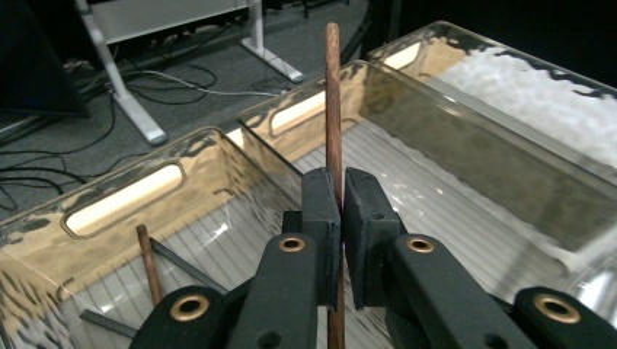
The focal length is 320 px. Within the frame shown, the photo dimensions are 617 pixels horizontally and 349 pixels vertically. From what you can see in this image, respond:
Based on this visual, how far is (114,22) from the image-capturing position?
129.4 centimetres

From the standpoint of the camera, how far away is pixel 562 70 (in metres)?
0.34

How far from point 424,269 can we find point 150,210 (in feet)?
0.77

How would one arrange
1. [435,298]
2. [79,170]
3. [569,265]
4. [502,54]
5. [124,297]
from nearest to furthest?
[435,298] → [124,297] → [569,265] → [502,54] → [79,170]

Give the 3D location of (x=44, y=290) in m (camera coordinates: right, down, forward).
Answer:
(-0.180, 0.080, 0.214)

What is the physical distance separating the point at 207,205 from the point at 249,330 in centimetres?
24.6

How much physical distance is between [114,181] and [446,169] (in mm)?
292

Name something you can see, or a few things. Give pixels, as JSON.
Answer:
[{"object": "wooden chopstick", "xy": [333, 109]}]

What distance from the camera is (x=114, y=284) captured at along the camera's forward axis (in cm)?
23.2

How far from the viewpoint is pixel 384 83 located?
0.32m

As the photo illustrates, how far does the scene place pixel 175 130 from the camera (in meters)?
1.33

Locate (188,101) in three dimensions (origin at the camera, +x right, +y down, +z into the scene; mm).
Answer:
(-550, -337, 1458)

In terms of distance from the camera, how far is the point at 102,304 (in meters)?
0.22

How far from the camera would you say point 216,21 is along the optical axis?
1.89 meters

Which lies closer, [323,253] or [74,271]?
[323,253]

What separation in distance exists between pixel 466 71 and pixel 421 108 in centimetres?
16.8

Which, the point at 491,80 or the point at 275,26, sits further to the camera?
the point at 275,26

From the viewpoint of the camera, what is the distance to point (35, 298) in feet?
0.66
